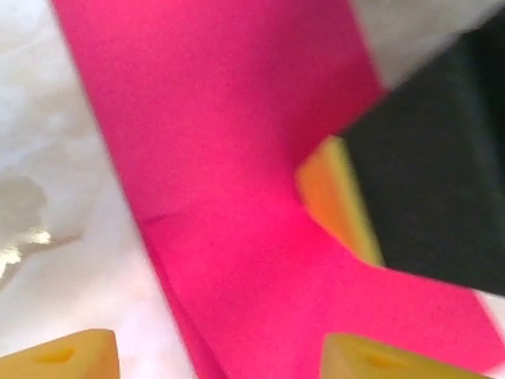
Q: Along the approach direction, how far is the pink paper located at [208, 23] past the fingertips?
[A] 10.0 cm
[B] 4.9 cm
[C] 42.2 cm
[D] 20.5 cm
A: A
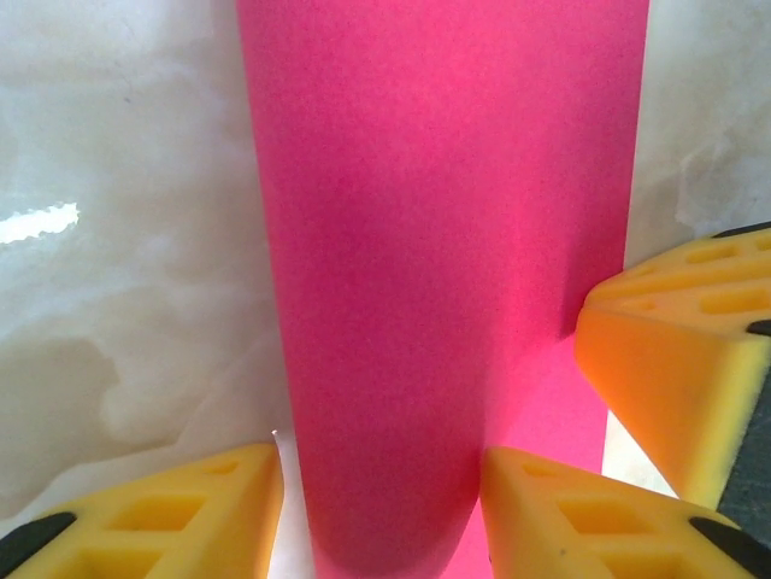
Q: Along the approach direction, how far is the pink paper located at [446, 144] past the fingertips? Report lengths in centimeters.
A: 1.6 cm.
